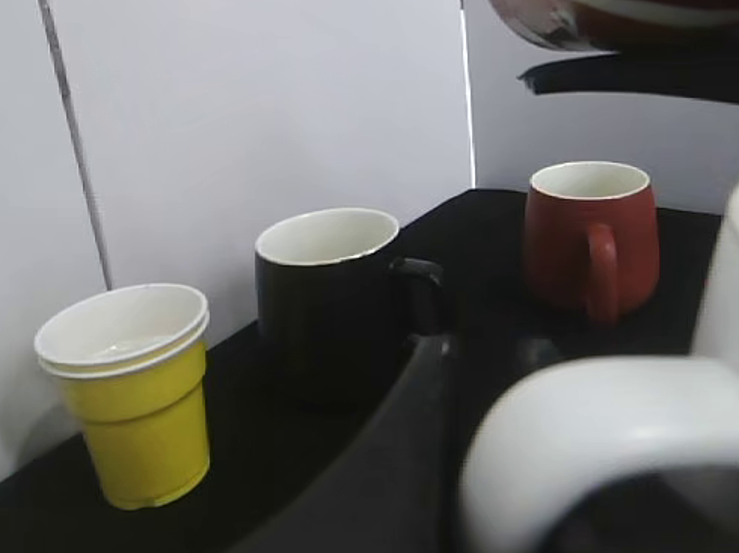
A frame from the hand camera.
Input: depth check: the black mug at (334, 302) vs the yellow cup, which is farther
1: the yellow cup 2: the black mug
Output: 2
Input: Tell me how far into the scene the red mug at (591, 235) sits, measured from the camera.
1: 12.3 centimetres 2: 24.1 centimetres 3: 47.2 centimetres
Output: 3
Input: The yellow cup: how long?
1: 10.4 centimetres 2: 2.6 centimetres 3: 5.2 centimetres
Output: 1
